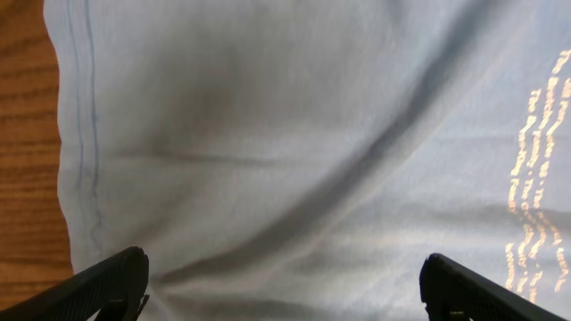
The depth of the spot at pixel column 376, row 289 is 16.9 cm.
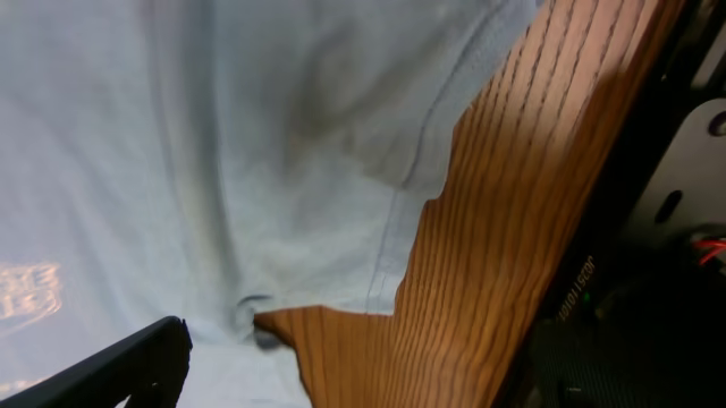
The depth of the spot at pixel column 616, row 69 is 14.7 cm.
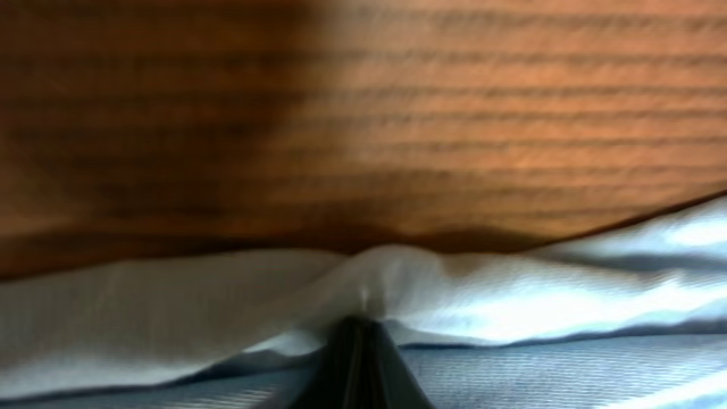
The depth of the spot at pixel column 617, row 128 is 9.9 cm.
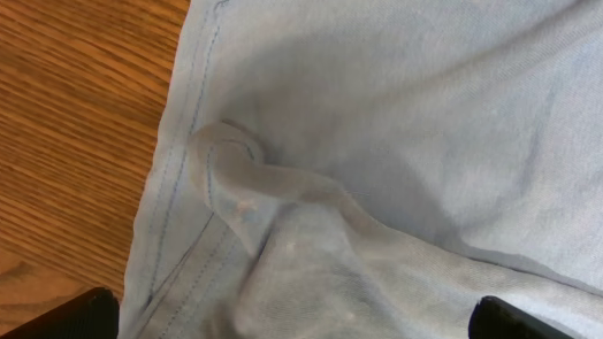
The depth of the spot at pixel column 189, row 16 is 15.7 cm.
